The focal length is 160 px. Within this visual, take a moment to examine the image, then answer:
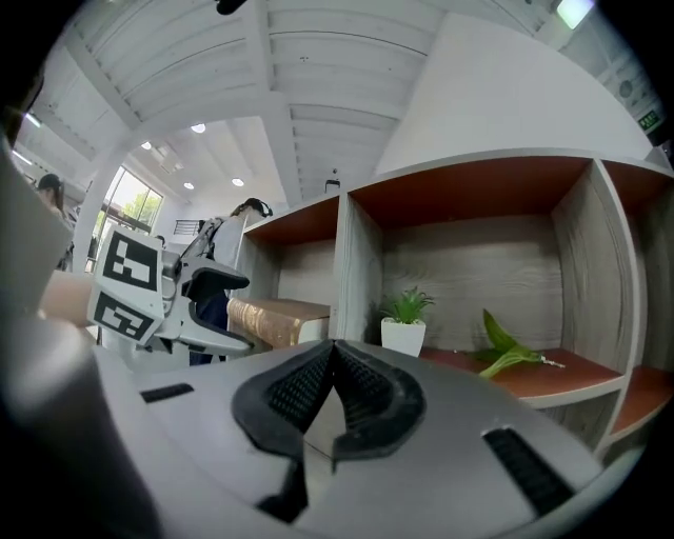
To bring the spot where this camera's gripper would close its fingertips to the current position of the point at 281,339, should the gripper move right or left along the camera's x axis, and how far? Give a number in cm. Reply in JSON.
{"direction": "left", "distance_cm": 5.7}

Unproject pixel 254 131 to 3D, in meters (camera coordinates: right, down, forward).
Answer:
(-1.630, -2.621, 2.345)

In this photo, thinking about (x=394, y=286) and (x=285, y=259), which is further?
(x=285, y=259)

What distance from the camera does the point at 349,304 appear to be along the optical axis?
0.180m

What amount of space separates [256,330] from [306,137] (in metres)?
2.169

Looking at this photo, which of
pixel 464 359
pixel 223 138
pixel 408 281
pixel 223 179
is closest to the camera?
pixel 464 359

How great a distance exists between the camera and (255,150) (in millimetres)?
2831

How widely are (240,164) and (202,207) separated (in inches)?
125.93

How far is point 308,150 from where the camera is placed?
70.90 inches

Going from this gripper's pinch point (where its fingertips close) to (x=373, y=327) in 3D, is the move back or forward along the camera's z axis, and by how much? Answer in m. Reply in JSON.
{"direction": "forward", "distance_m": 0.130}

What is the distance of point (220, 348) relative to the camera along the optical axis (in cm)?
14.0

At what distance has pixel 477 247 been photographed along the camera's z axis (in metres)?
0.193

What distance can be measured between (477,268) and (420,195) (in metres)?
0.139

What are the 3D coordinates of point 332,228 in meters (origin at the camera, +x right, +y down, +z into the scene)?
(-0.010, -0.071, 0.309)

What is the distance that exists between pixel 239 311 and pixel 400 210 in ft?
1.003

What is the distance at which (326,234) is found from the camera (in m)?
0.339

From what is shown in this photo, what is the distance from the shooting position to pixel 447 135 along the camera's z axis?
599 millimetres

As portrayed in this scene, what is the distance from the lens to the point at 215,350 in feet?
0.446

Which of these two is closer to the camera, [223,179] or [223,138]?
[223,138]

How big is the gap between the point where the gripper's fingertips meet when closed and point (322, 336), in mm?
83

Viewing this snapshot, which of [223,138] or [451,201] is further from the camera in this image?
[223,138]

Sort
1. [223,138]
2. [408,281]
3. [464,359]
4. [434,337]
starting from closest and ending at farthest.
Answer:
[464,359]
[434,337]
[408,281]
[223,138]

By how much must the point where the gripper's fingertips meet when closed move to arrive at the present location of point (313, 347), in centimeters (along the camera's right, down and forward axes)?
(-0.9, 0.1, -1.2)

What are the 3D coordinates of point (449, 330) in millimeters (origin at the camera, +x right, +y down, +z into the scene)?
(165, 97, 196)

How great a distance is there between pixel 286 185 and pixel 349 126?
1.315 metres

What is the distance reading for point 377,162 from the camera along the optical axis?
6.303 feet
